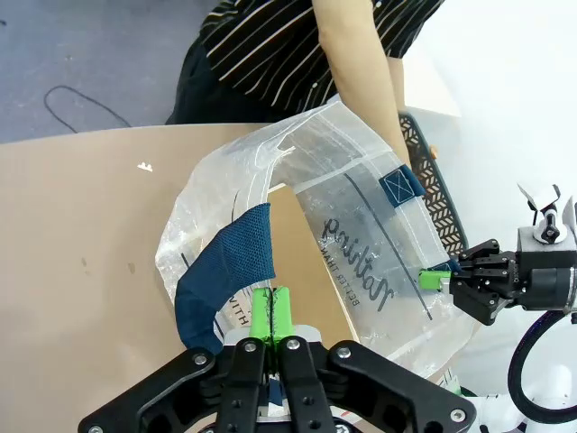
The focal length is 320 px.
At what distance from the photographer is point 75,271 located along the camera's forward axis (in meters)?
0.31

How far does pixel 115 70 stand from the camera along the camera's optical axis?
4.487 feet

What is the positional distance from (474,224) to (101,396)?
55.01 inches

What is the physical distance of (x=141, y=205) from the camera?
388 millimetres

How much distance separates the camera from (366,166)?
0.945ft

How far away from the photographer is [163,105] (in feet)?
4.81

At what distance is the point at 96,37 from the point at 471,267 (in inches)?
79.16

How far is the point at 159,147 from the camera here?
0.43 m

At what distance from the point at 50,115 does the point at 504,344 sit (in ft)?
7.44

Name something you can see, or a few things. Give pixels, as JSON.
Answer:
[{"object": "translucent clear-white plastic shopping bag", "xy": [360, 207]}, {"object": "dark navy woven strap handle", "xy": [225, 271]}]

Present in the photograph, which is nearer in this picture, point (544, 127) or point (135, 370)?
point (135, 370)

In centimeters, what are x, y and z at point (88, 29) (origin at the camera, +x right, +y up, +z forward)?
(-117.6, 116.1, 133.0)

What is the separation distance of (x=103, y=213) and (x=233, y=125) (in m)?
0.26

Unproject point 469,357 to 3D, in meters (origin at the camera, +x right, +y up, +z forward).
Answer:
(0.820, -0.586, 1.310)

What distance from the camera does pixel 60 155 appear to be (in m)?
0.34

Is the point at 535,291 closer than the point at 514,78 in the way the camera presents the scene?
Yes

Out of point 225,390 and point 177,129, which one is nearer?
point 225,390

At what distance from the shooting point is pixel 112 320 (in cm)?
32.3
